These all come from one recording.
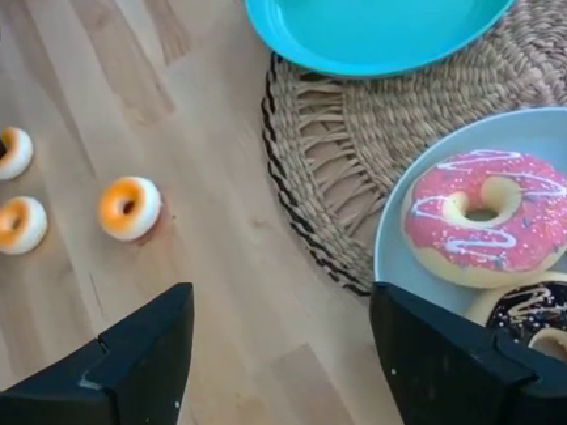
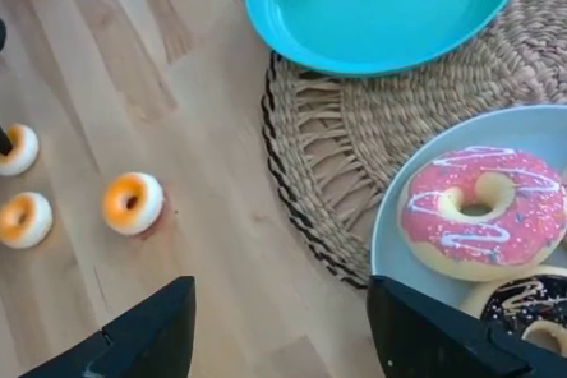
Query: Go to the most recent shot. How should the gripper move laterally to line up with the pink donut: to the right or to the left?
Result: right
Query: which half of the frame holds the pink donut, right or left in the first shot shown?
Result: right
